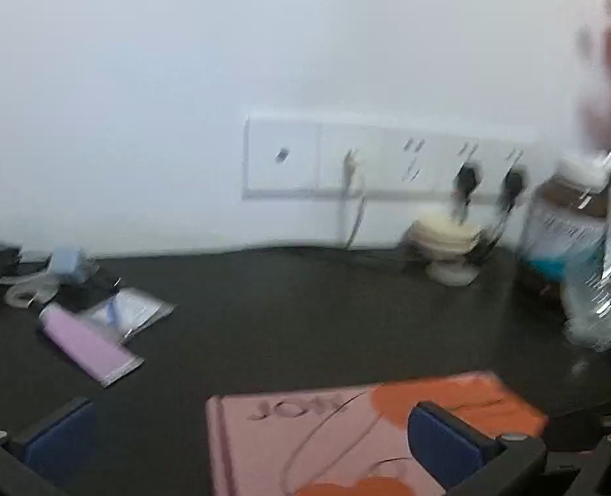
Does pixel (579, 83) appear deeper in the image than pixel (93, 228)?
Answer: yes
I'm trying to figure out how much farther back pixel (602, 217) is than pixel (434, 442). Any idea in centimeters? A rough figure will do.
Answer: roughly 36 cm
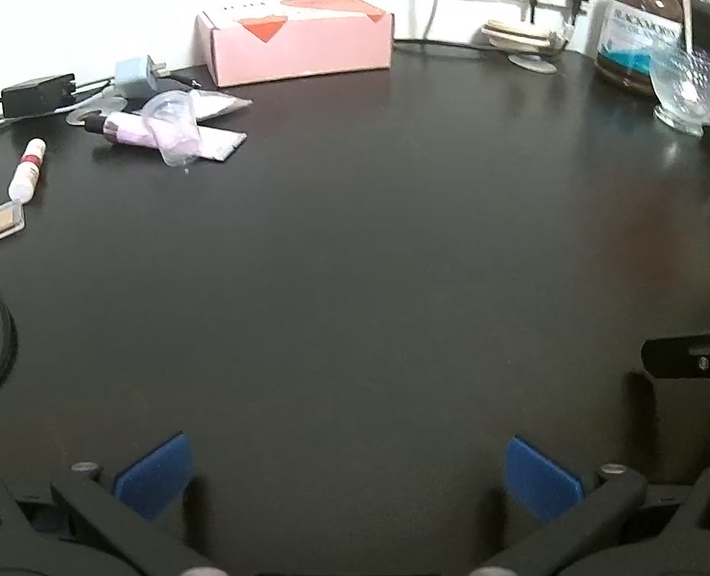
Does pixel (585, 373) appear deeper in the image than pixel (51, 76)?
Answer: no
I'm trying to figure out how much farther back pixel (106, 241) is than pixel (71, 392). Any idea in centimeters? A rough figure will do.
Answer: roughly 7 cm
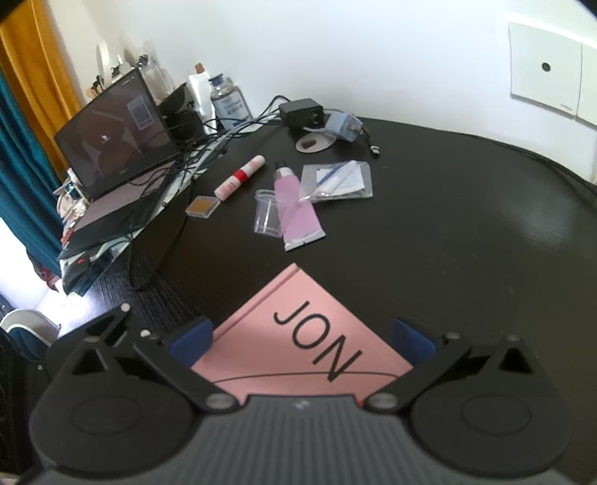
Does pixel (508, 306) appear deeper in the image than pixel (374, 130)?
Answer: no
